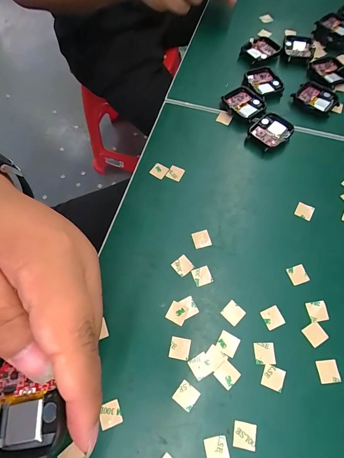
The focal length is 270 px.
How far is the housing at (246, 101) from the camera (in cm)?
31.1
